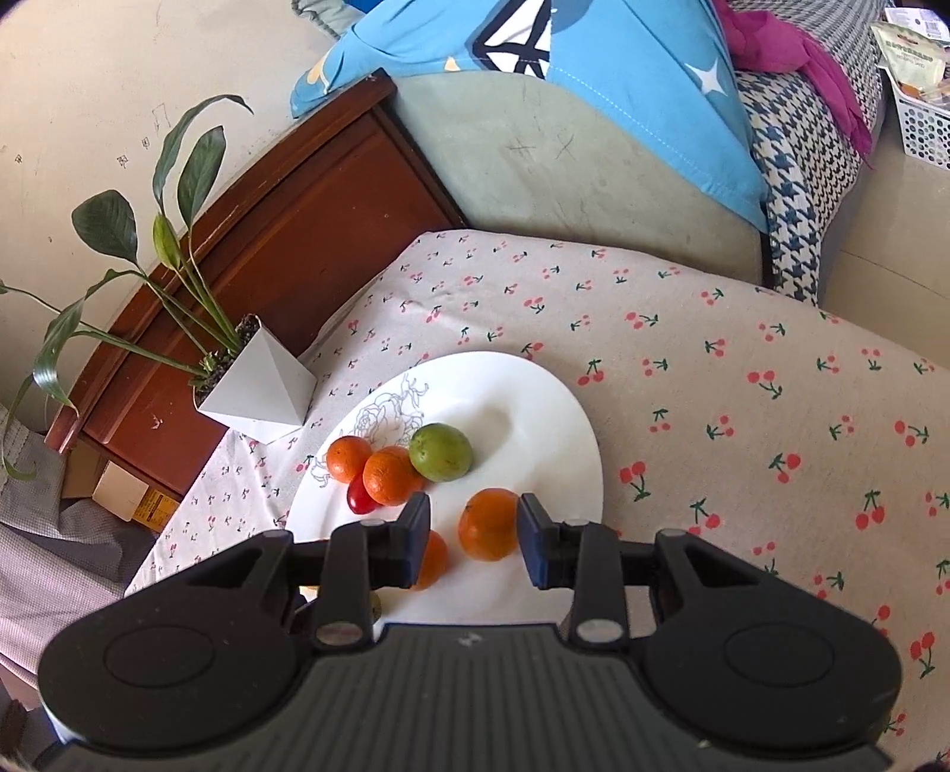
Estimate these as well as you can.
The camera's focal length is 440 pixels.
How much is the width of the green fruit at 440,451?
Roughly 1.2 in
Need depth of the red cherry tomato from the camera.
Roughly 9.5 in
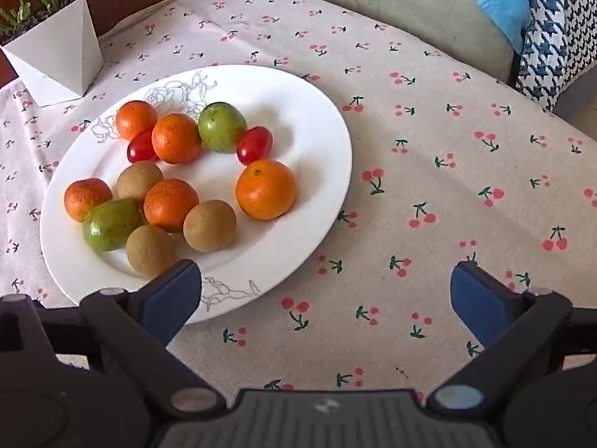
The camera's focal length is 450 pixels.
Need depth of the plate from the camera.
Roughly 10.9 in
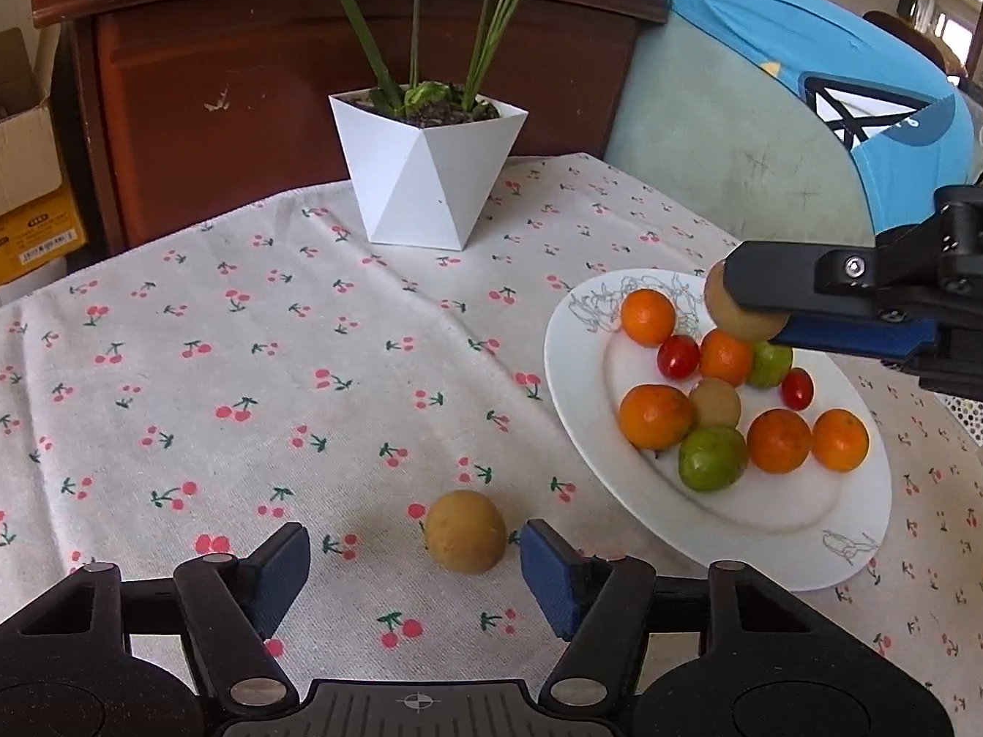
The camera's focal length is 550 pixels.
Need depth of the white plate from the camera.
Roughly 7.6 in
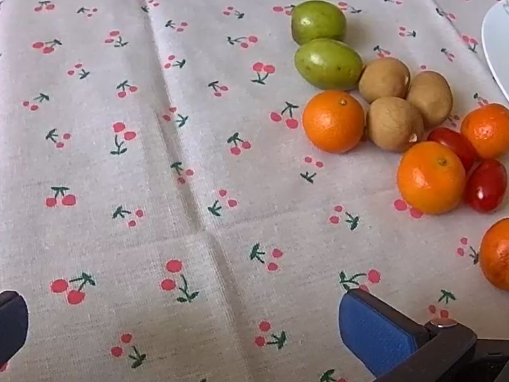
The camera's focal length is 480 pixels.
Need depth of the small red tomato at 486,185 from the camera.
Roughly 7.6 in
